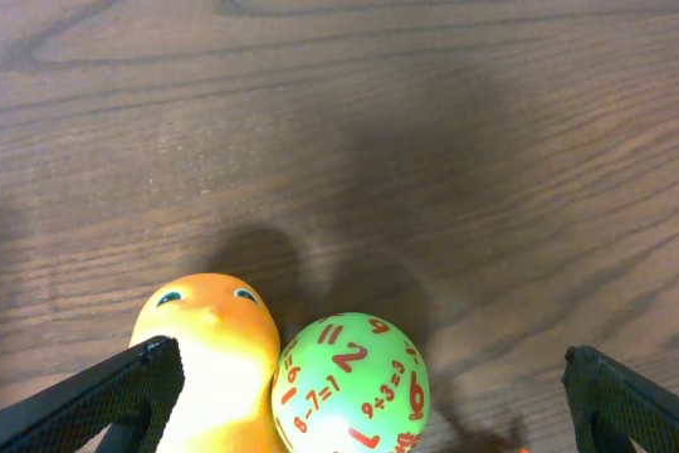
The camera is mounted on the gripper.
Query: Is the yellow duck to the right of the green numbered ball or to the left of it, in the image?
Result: left
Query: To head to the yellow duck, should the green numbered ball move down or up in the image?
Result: up
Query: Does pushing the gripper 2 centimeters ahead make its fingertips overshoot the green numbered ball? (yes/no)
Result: no
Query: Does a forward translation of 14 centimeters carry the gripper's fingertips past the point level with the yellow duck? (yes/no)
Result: yes
